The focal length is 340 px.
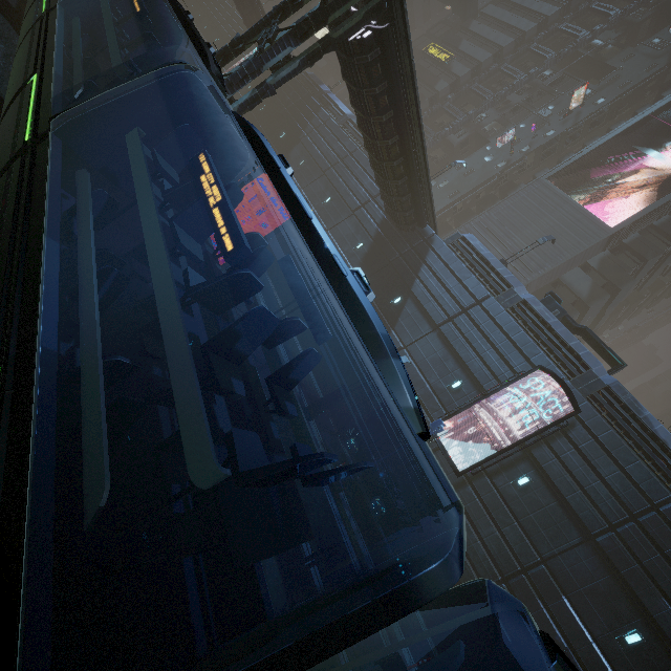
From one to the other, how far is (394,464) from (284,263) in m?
15.5

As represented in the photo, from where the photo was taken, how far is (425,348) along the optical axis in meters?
20.3

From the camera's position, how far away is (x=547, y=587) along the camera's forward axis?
14211mm

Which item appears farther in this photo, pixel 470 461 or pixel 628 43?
pixel 628 43

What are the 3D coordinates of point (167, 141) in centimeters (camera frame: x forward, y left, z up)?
(535, 268, 310)

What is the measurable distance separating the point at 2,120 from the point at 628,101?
2156 inches

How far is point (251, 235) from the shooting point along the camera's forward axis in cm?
564

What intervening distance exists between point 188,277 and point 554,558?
18.7 metres

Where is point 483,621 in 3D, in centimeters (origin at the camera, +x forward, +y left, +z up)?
(1452, -642, -1237)

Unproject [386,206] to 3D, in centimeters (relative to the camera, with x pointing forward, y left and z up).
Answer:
(2336, -354, 902)

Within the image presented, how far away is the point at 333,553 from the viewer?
343 inches

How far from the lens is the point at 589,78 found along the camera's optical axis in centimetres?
4028

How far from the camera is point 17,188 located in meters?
5.35

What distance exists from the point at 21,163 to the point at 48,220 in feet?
8.15

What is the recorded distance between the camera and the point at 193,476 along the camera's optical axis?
98.4 inches

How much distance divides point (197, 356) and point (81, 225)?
274cm

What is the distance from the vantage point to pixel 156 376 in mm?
5285

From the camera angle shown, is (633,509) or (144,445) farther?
(633,509)

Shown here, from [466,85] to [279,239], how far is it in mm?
34017

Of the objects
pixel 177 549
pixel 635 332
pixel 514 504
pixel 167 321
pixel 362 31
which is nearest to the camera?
pixel 167 321

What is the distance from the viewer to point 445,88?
42125 millimetres

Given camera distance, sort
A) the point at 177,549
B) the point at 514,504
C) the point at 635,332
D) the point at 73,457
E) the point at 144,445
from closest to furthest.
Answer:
the point at 73,457 → the point at 177,549 → the point at 144,445 → the point at 514,504 → the point at 635,332

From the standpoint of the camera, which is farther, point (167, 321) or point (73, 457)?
point (73, 457)
